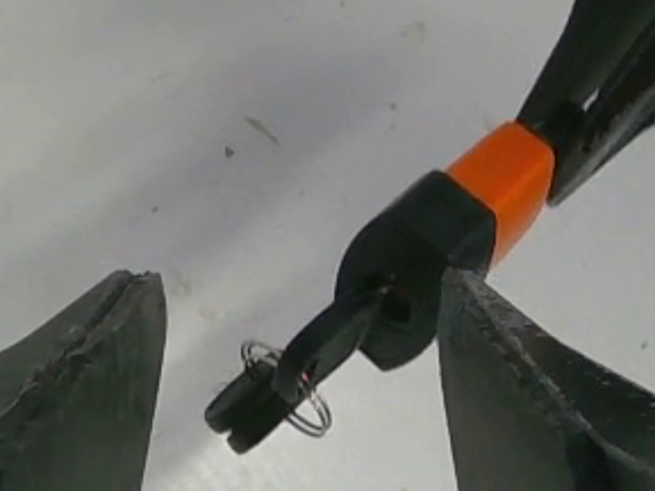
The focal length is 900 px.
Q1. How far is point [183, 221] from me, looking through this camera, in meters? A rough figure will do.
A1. Close to 0.30 m.

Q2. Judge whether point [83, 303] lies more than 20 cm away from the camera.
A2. no

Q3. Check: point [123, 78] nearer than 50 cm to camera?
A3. yes

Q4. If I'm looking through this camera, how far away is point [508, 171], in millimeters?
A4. I'd estimate 175 mm.

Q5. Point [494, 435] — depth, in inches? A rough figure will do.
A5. It's roughly 4 in from the lens.

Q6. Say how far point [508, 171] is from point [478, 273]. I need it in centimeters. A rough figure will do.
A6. Best guess: 2 cm.

